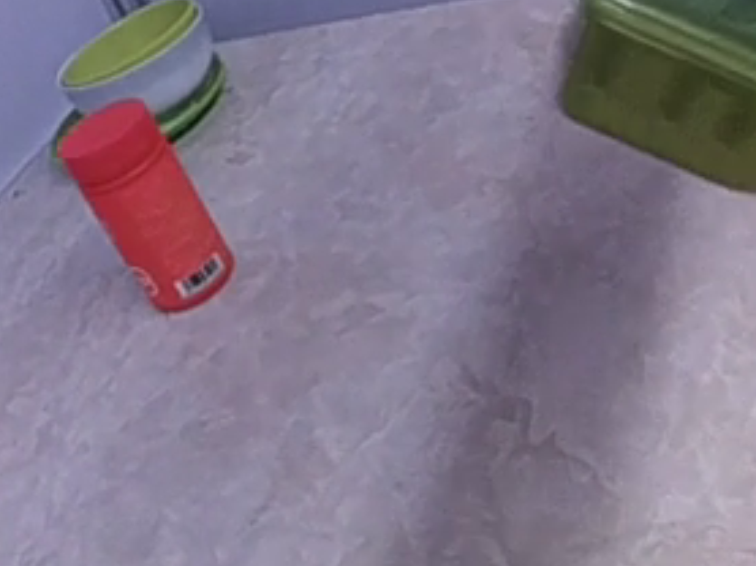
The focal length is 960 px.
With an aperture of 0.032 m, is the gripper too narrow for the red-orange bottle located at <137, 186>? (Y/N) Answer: Y
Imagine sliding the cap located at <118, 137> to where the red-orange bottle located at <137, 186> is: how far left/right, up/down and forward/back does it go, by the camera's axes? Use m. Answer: Right 0.008 m, then down 0.024 m, then forward 0.008 m
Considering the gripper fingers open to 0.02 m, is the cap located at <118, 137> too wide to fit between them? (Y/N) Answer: Y
